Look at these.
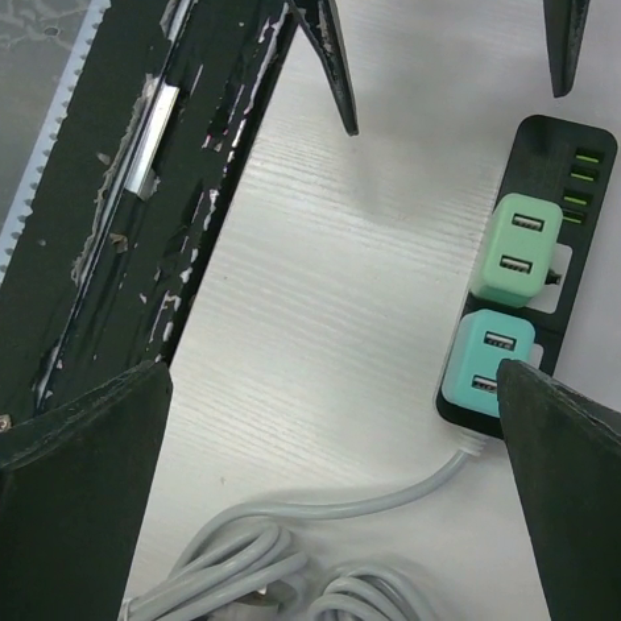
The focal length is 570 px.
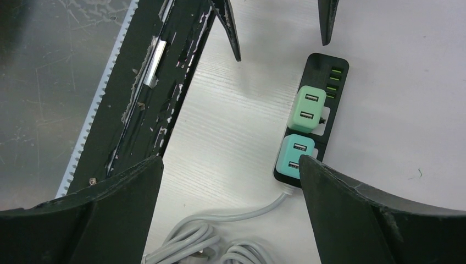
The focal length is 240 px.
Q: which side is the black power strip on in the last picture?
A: right
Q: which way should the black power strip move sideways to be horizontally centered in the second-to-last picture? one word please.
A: left
